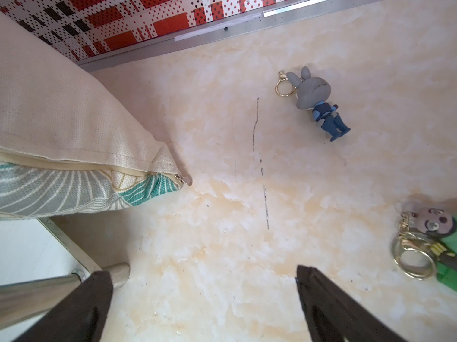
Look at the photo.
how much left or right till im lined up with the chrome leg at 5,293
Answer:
Close to 14.4 centimeters left.
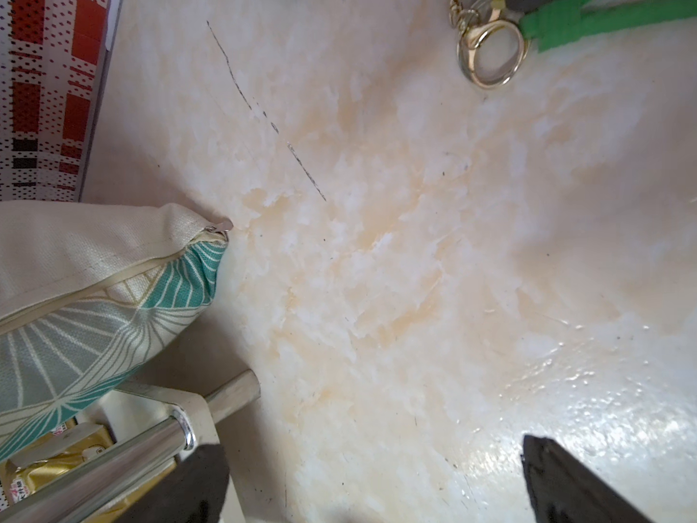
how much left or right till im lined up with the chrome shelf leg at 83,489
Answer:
Close to 18.0 centimeters left.
